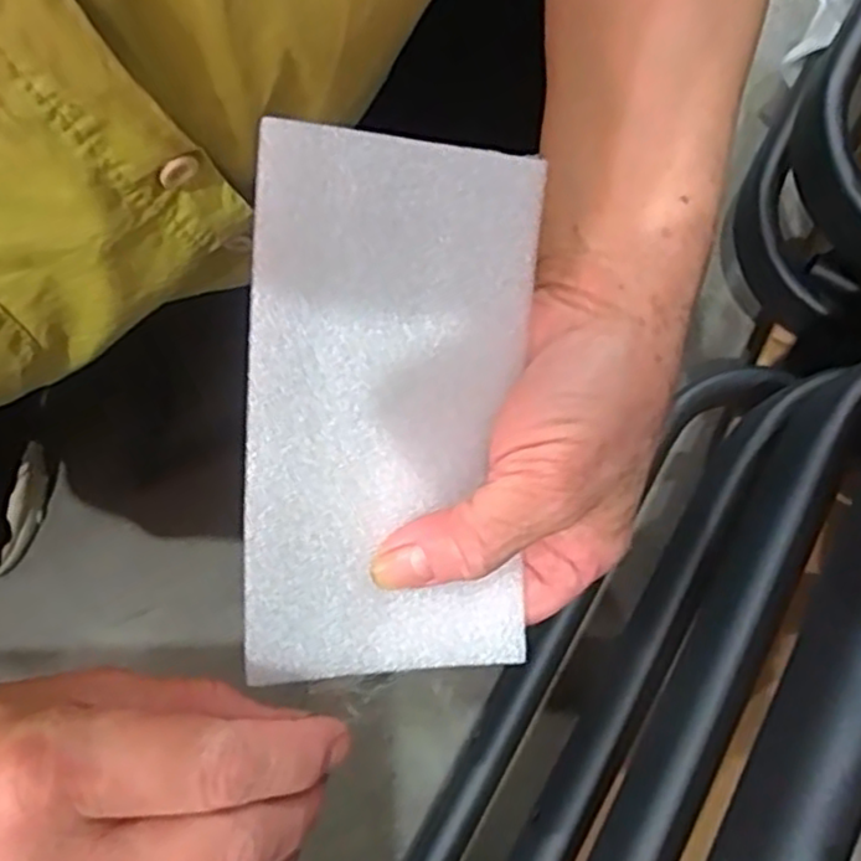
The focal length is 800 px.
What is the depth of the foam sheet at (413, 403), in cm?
21.3
